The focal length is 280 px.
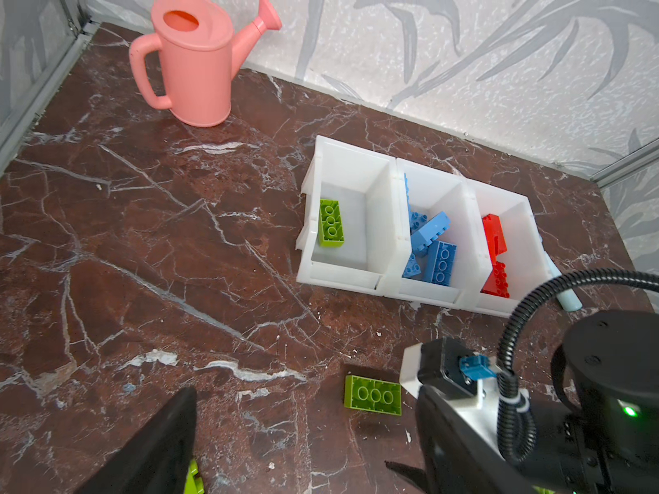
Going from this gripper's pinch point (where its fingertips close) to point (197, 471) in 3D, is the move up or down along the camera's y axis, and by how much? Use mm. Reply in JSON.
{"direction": "down", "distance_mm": 138}

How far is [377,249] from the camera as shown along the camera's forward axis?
0.396m

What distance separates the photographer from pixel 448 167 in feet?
1.886

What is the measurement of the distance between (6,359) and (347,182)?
17.34 inches

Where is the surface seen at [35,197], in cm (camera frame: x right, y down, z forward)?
(-34.4, -5.4, 29.4)

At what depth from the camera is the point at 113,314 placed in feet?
0.920

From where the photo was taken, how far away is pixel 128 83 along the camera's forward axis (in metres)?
0.395

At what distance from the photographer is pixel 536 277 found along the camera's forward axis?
43.8 cm

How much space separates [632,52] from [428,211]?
449 millimetres

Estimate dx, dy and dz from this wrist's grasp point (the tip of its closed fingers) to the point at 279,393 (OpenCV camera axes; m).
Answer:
(-0.049, 0.104, 0.217)

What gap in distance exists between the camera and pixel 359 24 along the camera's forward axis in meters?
0.482

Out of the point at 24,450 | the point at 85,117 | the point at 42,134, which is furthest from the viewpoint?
the point at 85,117

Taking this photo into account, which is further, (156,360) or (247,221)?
(247,221)

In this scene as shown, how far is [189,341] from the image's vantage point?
29.7 centimetres

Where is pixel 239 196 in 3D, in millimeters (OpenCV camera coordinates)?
(-130, -68, 388)

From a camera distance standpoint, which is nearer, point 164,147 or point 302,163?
point 164,147

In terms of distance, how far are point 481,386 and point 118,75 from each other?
576mm

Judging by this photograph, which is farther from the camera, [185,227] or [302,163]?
[302,163]

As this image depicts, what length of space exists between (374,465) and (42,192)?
0.486 m

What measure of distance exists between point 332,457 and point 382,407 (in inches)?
2.99

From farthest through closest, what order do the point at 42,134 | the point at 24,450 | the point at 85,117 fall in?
the point at 85,117
the point at 42,134
the point at 24,450

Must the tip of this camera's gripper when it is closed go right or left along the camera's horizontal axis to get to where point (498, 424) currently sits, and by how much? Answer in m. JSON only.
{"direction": "right", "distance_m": 0.128}

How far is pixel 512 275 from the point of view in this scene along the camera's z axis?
47.1 cm

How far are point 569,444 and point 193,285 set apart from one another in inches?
14.08

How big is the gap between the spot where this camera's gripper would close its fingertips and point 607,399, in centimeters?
17.5

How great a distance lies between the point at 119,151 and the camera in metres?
0.350

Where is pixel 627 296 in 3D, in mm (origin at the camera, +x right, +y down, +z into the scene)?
(590, 91, 607)
